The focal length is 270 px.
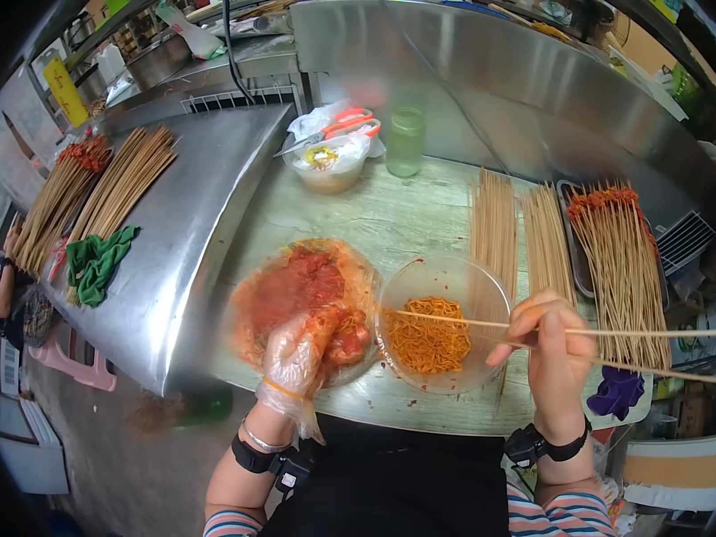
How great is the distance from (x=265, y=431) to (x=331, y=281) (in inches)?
9.16

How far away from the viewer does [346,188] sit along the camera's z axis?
20.47 inches

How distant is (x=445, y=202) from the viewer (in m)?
0.516

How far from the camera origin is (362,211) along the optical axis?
0.512m

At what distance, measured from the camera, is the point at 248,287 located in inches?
15.36

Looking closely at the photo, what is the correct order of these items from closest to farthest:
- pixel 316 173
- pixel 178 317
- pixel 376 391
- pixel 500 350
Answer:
pixel 500 350 → pixel 178 317 → pixel 376 391 → pixel 316 173

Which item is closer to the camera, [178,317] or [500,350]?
[500,350]

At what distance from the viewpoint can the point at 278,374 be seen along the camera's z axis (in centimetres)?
24.0

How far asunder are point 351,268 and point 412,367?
16.5 cm

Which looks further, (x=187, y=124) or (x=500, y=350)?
(x=187, y=124)

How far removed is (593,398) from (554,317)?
392 mm

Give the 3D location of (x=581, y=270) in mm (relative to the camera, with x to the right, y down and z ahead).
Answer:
(476, 2, 443)

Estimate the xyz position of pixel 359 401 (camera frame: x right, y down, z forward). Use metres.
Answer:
(0.001, 0.198, 0.377)

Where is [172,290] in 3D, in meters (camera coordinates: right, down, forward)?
(-0.275, 0.031, 0.335)

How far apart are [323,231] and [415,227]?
16.9cm

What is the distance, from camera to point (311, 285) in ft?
1.322

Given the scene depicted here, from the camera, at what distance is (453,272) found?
448 mm

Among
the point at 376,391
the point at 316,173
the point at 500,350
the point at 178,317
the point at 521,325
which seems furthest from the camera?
the point at 316,173

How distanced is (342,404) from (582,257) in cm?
56.9

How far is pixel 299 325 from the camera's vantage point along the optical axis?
10.44 inches

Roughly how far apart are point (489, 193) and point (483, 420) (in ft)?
1.439

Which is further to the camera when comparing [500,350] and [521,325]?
[500,350]

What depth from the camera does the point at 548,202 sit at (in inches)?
19.14
